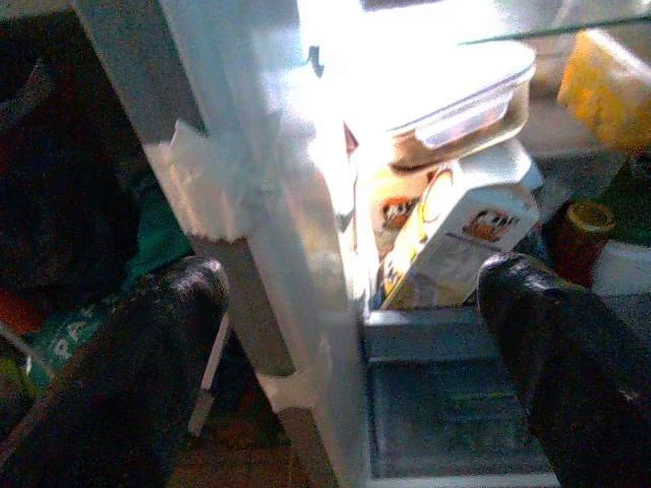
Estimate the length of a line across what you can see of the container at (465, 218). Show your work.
Actual size ≈ 18.9 cm
Endpoints: (383, 307), (526, 153)
Size in the image = √((526 − 383)² + (307 − 153)²) = 210 px
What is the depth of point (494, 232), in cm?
32.7
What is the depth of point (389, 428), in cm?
42.8
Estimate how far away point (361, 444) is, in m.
0.392
